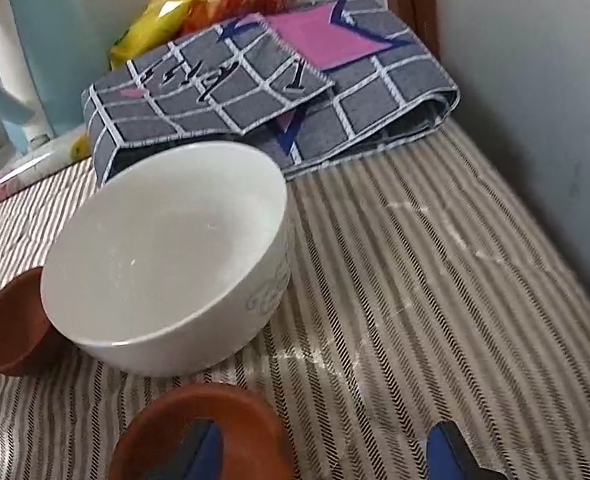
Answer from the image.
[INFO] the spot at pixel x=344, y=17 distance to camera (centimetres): 33.1
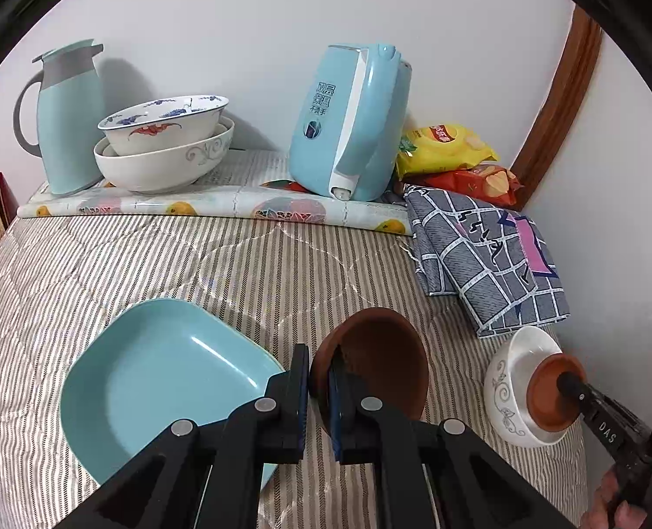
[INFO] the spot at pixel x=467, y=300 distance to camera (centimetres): 23.9
